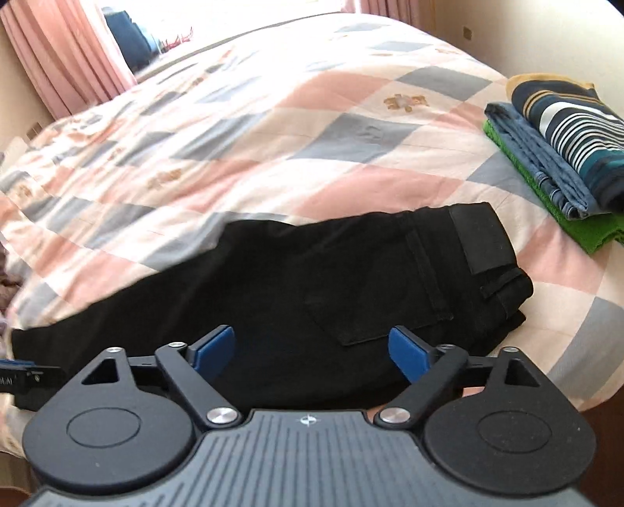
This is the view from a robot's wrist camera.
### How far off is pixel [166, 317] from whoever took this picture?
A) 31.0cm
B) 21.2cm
A

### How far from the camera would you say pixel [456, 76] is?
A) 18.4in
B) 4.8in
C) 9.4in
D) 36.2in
A

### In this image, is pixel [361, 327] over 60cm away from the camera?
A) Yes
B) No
B

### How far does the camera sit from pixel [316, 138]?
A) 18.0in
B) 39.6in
A

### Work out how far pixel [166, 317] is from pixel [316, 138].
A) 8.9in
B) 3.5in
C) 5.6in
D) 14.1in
D

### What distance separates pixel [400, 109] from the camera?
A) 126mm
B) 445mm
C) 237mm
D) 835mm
B

